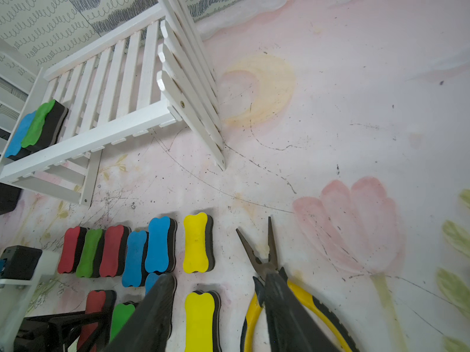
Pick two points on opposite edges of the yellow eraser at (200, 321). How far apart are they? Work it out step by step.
Real size ~ 3.8 cm
Opposite edges: (186, 321), (218, 321)
Apparent size = 218 - 186 = 32 px
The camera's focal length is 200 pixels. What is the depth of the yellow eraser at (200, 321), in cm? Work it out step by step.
Distance from the camera = focal length * real size / apparent size = 200 * 3.8 / 32 = 23.8 cm
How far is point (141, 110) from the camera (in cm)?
20.6
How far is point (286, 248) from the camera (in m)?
0.237
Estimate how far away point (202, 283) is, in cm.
25.8
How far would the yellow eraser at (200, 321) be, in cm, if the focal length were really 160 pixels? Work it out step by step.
Distance from the camera = focal length * real size / apparent size = 160 * 3.8 / 32 = 19.0 cm
